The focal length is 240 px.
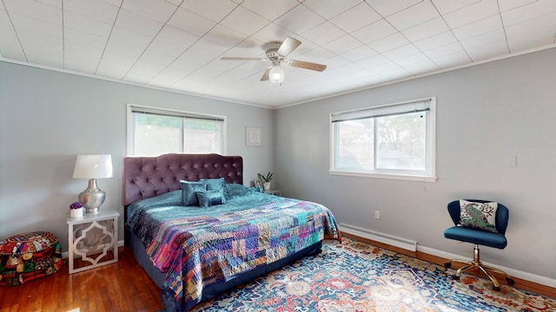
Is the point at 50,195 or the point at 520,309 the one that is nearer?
the point at 520,309

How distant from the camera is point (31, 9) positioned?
1.76 meters

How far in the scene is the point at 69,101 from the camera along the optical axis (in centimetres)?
317

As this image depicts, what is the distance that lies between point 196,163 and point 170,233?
206cm

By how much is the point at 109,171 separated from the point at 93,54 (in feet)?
4.61

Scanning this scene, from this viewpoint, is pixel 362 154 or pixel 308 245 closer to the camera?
pixel 308 245

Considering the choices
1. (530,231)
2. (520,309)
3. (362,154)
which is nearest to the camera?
(520,309)

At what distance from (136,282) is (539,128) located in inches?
179

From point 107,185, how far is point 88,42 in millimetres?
2008

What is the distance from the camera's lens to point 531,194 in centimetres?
257

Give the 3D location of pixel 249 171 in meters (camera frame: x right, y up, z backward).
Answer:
(-0.60, -0.32, -5.12)

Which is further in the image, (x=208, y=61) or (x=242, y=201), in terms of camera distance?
(x=242, y=201)

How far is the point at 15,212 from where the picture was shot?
286 cm

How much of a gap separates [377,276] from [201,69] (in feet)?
10.5

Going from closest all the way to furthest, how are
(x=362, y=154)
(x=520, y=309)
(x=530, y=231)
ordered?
(x=520, y=309)
(x=530, y=231)
(x=362, y=154)

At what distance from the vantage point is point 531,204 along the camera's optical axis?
8.45 ft

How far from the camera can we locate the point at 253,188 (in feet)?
14.4

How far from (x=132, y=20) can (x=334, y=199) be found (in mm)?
3809

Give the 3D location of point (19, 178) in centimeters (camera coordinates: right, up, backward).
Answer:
(-308, -26, -288)

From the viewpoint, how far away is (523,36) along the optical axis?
2.22 metres

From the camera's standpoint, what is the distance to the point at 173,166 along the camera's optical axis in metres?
3.93

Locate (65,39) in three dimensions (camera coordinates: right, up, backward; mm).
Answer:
(-1978, 1088, -2252)

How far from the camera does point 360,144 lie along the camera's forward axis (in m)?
4.16
